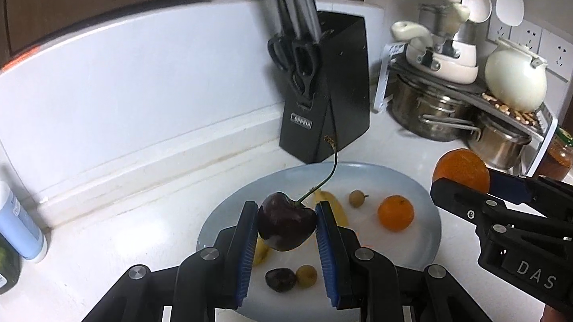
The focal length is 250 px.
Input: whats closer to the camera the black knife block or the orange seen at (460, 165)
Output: The orange.
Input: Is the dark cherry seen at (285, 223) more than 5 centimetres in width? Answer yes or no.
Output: No.
